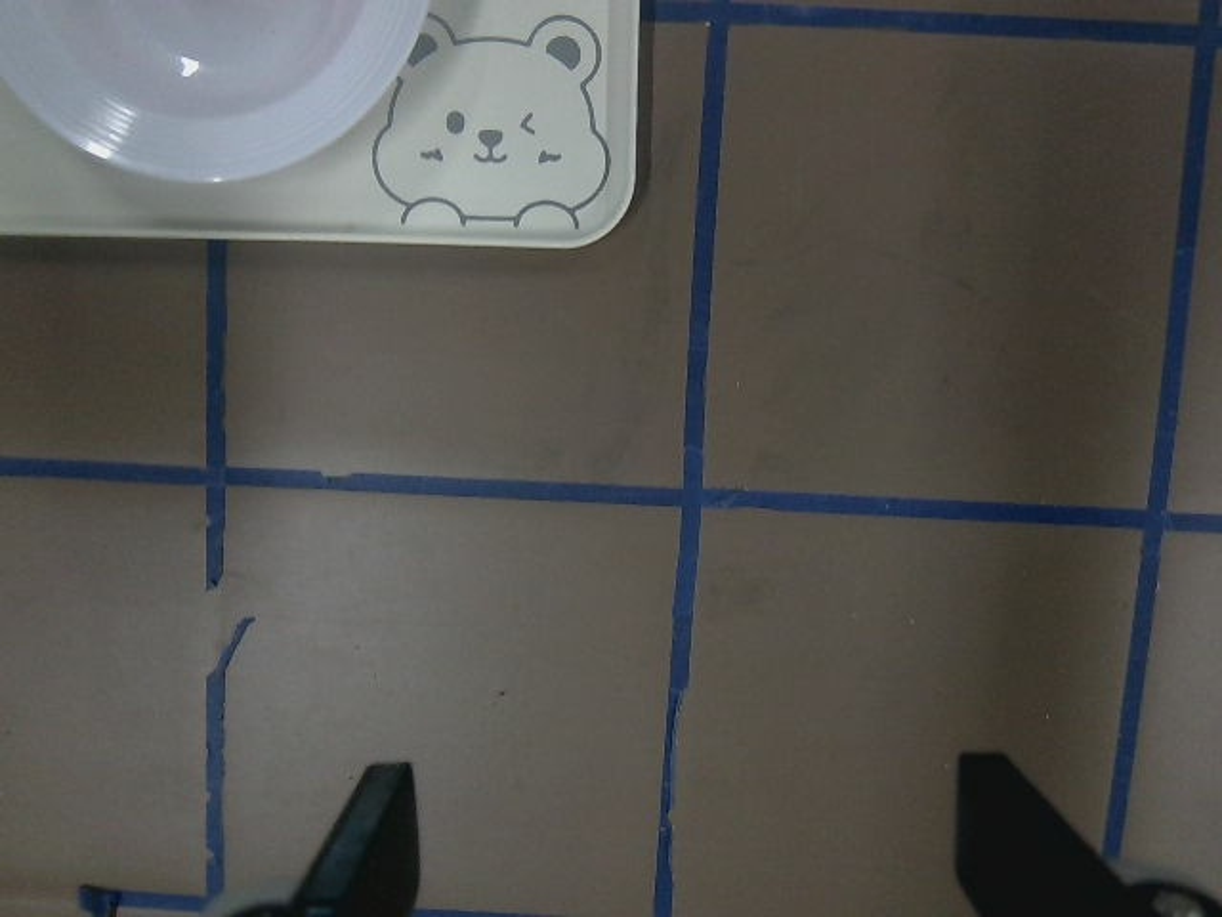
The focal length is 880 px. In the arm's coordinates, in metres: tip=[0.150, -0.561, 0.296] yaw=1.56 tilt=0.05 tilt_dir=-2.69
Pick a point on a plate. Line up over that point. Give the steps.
Plate: at (180, 90)
Spot straight below the gripper: (653, 543)
Error right in the image ≈ -0.228 m
Error up in the image ≈ 0.228 m
Image right, in the arm's axes = (cos(yaw), sin(yaw)) = (cos(1.56), sin(1.56)) = (0.011, 1.000)
Image up, in the arm's axes = (-sin(yaw), cos(yaw)) = (-1.000, 0.011)
Move = error right · image right + error up · image up = -0.228 · (0.011, 1.000) + 0.228 · (-1.000, 0.011) = (-0.231, -0.225) m
Target = tip + move = (0.150, -0.561) + (-0.231, -0.225) = (-0.081, -0.786) m
Distance to move = √((-0.231)² + (-0.225)²) = 0.322 m
Lined up before the move (within 0.02 m)? 0.322 ≥ 0.02, so no
